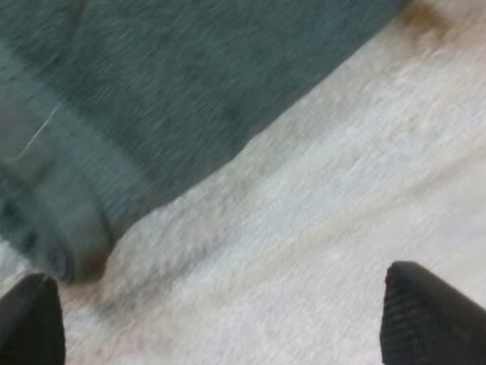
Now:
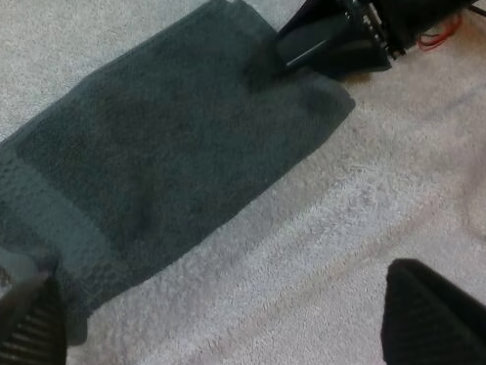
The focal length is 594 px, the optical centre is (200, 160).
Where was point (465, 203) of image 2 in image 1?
out of view
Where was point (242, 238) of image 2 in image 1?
[262, 157]
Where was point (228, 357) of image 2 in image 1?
[227, 304]
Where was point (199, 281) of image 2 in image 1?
[205, 206]
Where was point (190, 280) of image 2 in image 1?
[193, 204]
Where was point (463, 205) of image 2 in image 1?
out of view
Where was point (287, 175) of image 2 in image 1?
[326, 83]
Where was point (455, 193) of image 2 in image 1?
out of view
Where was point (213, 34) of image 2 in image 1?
out of view
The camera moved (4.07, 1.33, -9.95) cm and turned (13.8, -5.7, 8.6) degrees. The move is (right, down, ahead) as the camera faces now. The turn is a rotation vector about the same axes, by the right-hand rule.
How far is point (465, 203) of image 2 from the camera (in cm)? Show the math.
In image 1: out of view, so can't triangulate
Depth by eye ≈ 45.4 cm
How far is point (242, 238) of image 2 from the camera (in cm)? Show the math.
In image 1: (262, 157)
Lens distortion: small
With the camera's turn undone = (262, 157) rotated by (-13.8, 5.7, -8.6) degrees = (335, 289)
Parallax in x = 335 - 242 = 93 px
Pixels from centre = 335 - 200 = 135 px
Depth = (focal length × move right - pixels from centre × move ahead) / parallax = (594 × 4.07 - 135 × (-9.95)) / 93 = (2417.58 - (-1343.25)) / 93 = 3760.83 / 93 = 40.4 cm
